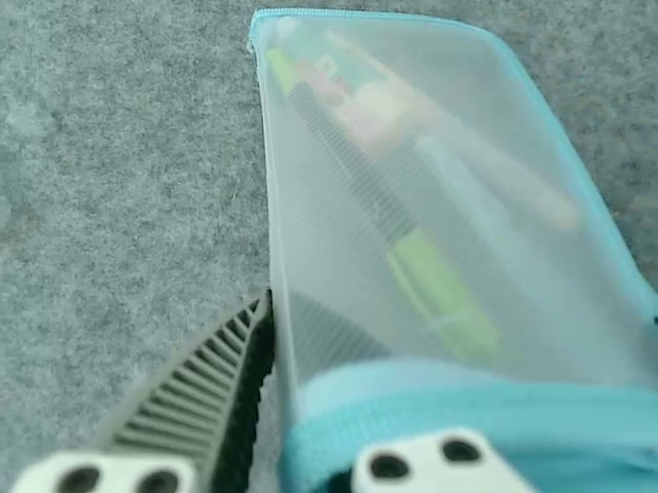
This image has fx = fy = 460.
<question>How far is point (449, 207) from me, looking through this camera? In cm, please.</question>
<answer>~16.8 cm.</answer>
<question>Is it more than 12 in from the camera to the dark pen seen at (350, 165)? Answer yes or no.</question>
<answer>No.</answer>
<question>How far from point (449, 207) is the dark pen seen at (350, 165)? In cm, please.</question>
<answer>~3.9 cm.</answer>
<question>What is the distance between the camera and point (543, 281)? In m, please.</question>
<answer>~0.165 m.</answer>
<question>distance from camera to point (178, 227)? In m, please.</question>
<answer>~0.205 m.</answer>
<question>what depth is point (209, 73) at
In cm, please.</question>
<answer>~20.8 cm.</answer>
